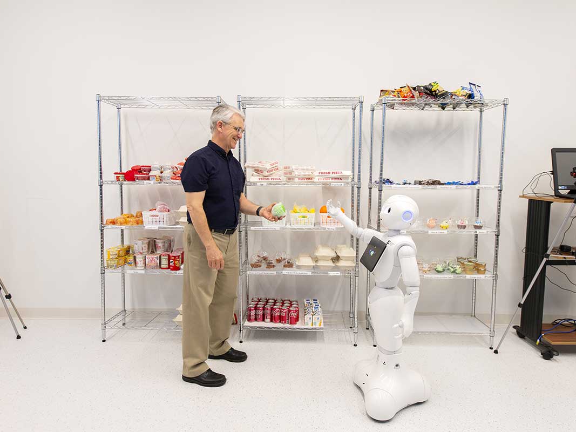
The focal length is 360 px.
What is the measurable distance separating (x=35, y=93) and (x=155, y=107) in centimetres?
123

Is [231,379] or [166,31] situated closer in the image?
[231,379]

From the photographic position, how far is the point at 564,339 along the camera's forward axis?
3.15 meters

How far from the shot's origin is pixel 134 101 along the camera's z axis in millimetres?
3506

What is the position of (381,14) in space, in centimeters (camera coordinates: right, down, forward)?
(91, -197, 353)

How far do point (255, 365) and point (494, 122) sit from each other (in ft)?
10.6

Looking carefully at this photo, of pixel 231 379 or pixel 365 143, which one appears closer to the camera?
pixel 231 379

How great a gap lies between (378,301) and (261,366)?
1.19 meters

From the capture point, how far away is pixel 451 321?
3670mm

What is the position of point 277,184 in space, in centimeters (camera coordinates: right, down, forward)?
(-9, -27, 317)

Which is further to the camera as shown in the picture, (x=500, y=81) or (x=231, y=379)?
(x=500, y=81)

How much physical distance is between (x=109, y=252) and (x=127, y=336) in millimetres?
825

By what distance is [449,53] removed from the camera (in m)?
3.55

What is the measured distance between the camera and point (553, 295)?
12.2 feet

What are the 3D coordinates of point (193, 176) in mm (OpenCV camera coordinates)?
(-638, -264, 2450)

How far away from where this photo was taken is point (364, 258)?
8.02 ft

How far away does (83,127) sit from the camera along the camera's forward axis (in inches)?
147

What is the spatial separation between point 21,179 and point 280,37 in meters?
3.04

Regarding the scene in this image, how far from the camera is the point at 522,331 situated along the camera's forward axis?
341 cm

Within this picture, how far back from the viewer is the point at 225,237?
8.95ft

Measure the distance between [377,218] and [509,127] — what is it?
5.31 ft
